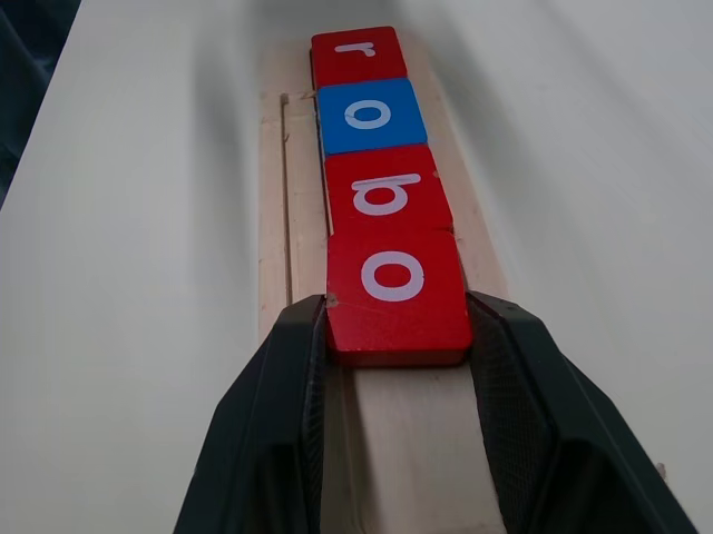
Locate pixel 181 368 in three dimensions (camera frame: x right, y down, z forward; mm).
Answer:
(-44, 26, 113)

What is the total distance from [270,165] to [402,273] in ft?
0.223

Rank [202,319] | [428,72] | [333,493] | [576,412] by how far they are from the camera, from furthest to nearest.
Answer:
[428,72], [202,319], [333,493], [576,412]

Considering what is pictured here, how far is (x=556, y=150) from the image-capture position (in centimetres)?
14.8

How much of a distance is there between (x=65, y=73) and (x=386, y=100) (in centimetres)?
14.5

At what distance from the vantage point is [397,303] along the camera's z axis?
0.304ft

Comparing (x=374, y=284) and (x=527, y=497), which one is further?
(x=374, y=284)

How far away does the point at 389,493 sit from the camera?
0.087 m

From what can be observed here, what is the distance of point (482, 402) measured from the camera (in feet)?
0.280

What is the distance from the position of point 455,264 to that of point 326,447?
0.048 metres

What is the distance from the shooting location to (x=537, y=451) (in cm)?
6.3

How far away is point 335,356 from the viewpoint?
89mm

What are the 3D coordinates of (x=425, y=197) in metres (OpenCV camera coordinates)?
(0.019, -0.018, 0.110)

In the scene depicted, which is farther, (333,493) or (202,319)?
(202,319)

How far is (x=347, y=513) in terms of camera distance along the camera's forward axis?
0.274 ft

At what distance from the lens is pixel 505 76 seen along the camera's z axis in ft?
0.552

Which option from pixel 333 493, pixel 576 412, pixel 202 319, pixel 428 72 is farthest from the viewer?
pixel 428 72

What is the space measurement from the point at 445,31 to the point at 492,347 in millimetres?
156

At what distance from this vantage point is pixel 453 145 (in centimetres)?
14.6

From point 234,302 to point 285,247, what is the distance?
0.82 inches

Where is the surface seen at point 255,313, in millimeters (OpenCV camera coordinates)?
(-26, 12, 118)
